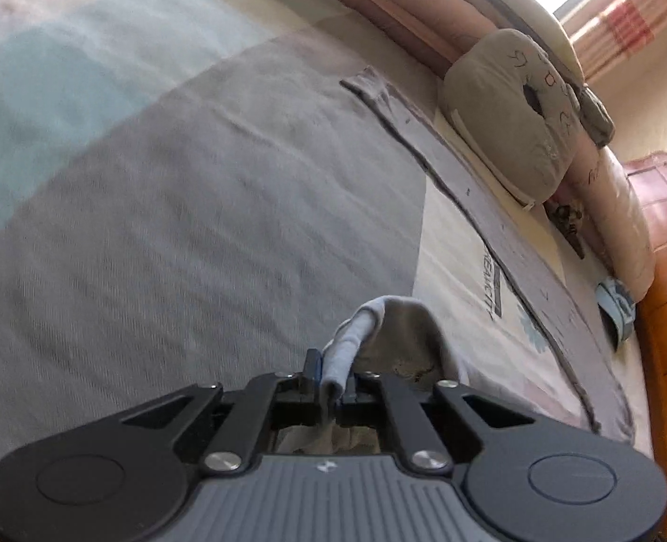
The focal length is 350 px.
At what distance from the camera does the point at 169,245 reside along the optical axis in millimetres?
171

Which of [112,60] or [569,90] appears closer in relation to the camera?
[112,60]

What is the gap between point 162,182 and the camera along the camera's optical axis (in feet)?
0.60

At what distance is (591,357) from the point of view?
460 mm

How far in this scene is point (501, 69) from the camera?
502mm

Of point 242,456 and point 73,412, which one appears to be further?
point 73,412

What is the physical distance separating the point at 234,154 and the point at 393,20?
2.091ft

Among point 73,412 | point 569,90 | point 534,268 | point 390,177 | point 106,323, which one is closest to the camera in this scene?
point 73,412

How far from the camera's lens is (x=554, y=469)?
5.1 cm

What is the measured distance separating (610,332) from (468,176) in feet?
1.84

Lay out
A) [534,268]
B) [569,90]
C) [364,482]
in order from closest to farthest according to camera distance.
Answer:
[364,482]
[534,268]
[569,90]

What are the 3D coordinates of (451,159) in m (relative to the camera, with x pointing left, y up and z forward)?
(-0.157, 0.148, 0.435)

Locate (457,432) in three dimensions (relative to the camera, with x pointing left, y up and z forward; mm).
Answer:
(-30, -39, 76)

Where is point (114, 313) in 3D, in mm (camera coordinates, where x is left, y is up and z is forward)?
(101, -19, 139)

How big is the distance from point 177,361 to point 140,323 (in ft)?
0.08

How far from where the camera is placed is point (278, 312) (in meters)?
0.19

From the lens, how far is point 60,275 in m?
0.13

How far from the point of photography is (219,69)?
263mm

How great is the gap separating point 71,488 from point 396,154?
0.37 meters

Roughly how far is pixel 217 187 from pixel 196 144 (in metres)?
0.04

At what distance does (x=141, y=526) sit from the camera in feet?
0.12

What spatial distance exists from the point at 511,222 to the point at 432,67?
430mm

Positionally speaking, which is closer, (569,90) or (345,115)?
(345,115)
